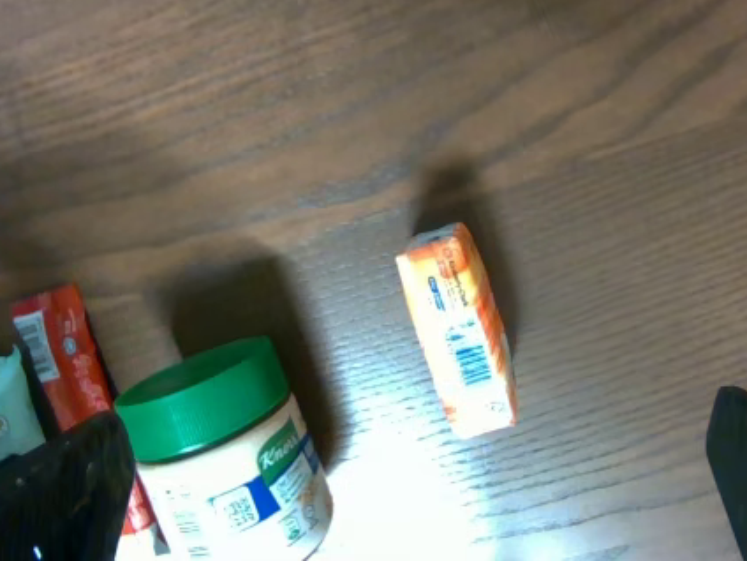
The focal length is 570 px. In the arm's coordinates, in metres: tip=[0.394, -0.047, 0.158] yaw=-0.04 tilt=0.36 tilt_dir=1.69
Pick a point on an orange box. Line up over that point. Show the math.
Orange box: pixel (448, 293)
Where the gripper would land: (425, 314)
Offset right in the image ≈ 0.009 m
Offset up in the image ≈ 0.007 m
Image right, in the arm's axes = (cos(yaw), sin(yaw)) = (cos(-0.04), sin(-0.04)) = (0.999, -0.040)
Image up, in the arm's axes = (-sin(yaw), cos(yaw)) = (0.040, 0.999)
Move = offset right · image right + offset up · image up = 0.009 · (0.999, -0.040) + 0.007 · (0.040, 0.999) = (0.009, 0.007) m
Goal = tip + move = (0.394, -0.047) + (0.009, 0.007) = (0.403, -0.040) m
Length of the move = √(0.009² + 0.007²) = 0.011 m
Already lined up (within 0.02 m)? 0.011 < 0.02, so yes
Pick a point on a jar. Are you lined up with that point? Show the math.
Jar: pixel (228, 463)
Where the gripper would land: (425, 314)
Offset right in the image ≈ -0.072 m
Offset up in the image ≈ -0.055 m
Image right, in the arm's axes = (cos(yaw), sin(yaw)) = (cos(-0.04), sin(-0.04)) = (0.999, -0.040)
Image up, in the arm's axes = (-sin(yaw), cos(yaw)) = (0.040, 0.999)
Move = offset right · image right + offset up · image up = -0.072 · (0.999, -0.040) + (-0.055) · (0.040, 0.999) = (-0.074, -0.052) m
Goal = tip + move = (0.394, -0.047) + (-0.074, -0.052) = (0.320, -0.099) m
Length of the move = √((-0.074)² + (-0.052)²) = 0.090 m
Lined up (within 0.02 m)? 0.090 ≥ 0.02, so no
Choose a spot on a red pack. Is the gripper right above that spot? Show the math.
Red pack: pixel (48, 314)
Where the gripper would land: (425, 314)
Offset right in the image ≈ -0.179 m
Offset up in the image ≈ -0.013 m
Image right, in the arm's axes = (cos(yaw), sin(yaw)) = (cos(-0.04), sin(-0.04)) = (0.999, -0.040)
Image up, in the arm's axes = (-sin(yaw), cos(yaw)) = (0.040, 0.999)
Move = offset right · image right + offset up · image up = -0.179 · (0.999, -0.040) + (-0.013) · (0.040, 0.999) = (-0.179, -0.006) m
Goal = tip + move = (0.394, -0.047) + (-0.179, -0.006) = (0.215, -0.053) m
Length of the move = √((-0.179)² + (-0.006)²) = 0.179 m
Lined up (within 0.02 m)? 0.179 ≥ 0.02, so no
